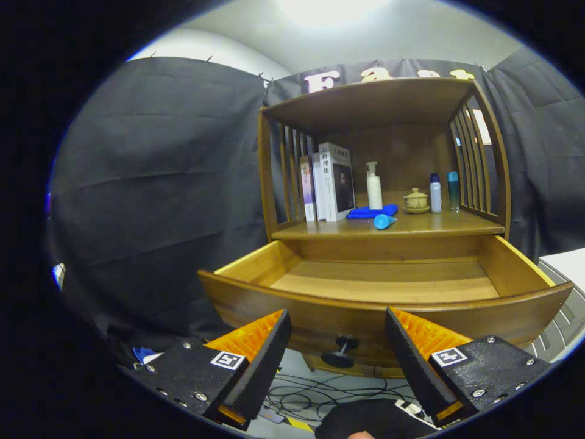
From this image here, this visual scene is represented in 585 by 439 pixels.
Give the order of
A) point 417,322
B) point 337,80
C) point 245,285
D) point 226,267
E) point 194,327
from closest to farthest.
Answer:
point 417,322 < point 245,285 < point 226,267 < point 194,327 < point 337,80

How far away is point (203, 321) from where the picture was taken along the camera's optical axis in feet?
2.805

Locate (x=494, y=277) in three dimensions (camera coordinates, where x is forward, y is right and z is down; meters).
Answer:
(0.212, 0.371, 0.126)

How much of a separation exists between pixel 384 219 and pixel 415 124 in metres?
0.501

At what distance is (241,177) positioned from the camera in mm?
1091

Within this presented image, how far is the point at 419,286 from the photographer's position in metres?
0.311

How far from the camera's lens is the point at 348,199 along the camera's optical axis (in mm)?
632

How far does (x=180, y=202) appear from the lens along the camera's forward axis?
2.727 feet

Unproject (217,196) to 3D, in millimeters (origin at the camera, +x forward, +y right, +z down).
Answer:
(989, -394, -140)

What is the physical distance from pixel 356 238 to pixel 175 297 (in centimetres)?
88.8

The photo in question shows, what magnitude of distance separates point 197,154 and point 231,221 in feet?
1.459

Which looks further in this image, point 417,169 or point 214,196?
point 214,196

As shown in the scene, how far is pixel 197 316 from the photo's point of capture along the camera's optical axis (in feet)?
2.742

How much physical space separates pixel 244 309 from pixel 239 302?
0.53 inches

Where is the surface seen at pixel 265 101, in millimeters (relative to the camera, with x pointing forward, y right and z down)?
(1356, -280, -1094)

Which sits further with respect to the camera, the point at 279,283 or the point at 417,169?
the point at 417,169

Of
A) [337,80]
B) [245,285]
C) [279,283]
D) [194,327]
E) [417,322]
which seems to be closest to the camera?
[417,322]

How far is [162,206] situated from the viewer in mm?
761

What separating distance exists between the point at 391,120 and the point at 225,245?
961mm

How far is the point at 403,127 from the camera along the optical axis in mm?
571

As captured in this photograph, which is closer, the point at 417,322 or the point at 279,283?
the point at 417,322

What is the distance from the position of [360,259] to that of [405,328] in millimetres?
410

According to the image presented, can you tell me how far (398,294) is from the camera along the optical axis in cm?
30.6
